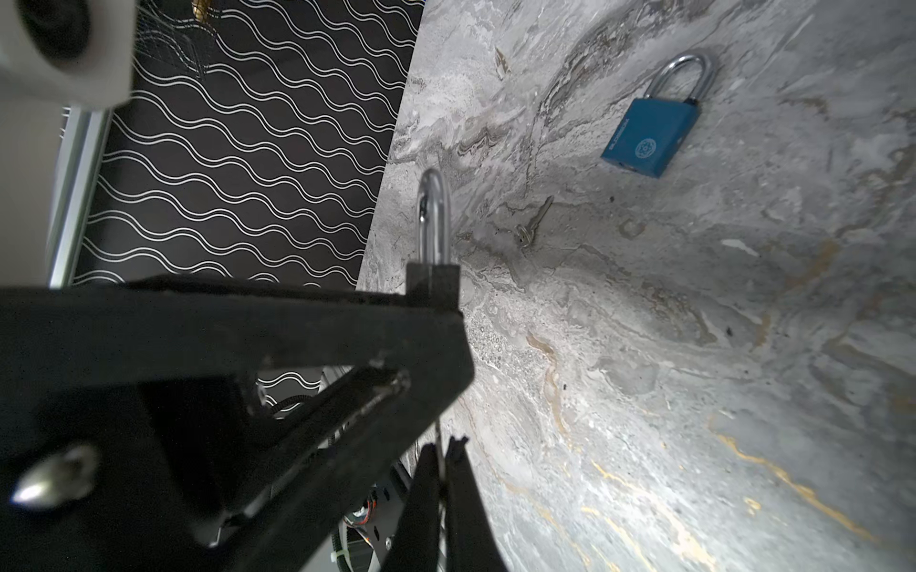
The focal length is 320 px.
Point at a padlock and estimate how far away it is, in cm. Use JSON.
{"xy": [656, 124], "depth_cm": 17.4}
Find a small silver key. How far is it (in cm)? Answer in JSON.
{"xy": [523, 231], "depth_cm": 25.8}
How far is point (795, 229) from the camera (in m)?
0.13
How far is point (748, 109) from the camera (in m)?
0.15
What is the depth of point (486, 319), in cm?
27.7
